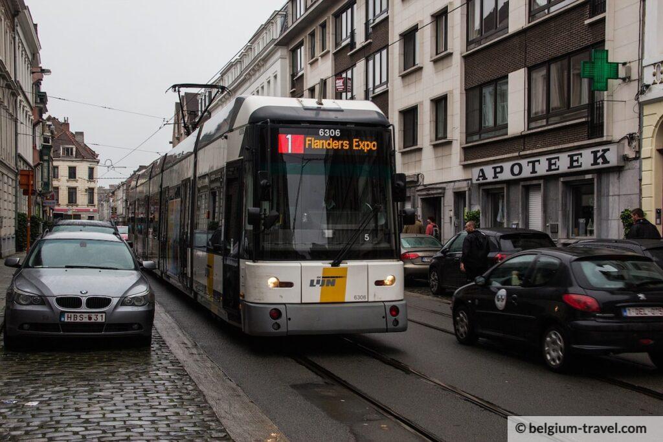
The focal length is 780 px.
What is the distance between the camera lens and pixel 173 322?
1213 cm

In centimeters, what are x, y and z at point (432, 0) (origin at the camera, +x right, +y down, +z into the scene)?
(378, -822, 2916)

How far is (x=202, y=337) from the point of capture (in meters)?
11.4

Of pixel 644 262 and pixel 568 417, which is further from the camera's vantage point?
pixel 644 262

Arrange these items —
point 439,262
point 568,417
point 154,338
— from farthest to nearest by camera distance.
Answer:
point 439,262 → point 154,338 → point 568,417

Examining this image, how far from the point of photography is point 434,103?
2972 cm

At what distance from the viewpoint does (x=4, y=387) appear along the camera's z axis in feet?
23.9

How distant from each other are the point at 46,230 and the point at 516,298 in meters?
13.2

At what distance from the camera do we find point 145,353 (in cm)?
941

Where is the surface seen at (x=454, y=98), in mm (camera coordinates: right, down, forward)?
(4361, -4349, 27766)

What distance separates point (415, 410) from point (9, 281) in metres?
15.8

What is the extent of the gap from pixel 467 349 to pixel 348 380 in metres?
2.80

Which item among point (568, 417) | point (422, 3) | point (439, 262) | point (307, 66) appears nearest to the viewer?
point (568, 417)

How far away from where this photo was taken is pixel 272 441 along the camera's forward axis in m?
5.61

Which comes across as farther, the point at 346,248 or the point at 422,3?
the point at 422,3

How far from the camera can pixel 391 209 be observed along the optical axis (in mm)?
10000

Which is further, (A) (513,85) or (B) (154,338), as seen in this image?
(A) (513,85)

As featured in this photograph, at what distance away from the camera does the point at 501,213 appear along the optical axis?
990 inches

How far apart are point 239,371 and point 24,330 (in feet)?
8.57

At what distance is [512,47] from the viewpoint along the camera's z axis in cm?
2419

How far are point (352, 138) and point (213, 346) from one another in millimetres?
3370

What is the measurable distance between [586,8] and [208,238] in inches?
519

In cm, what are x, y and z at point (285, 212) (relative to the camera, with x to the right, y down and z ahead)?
(-56, -10, 958)
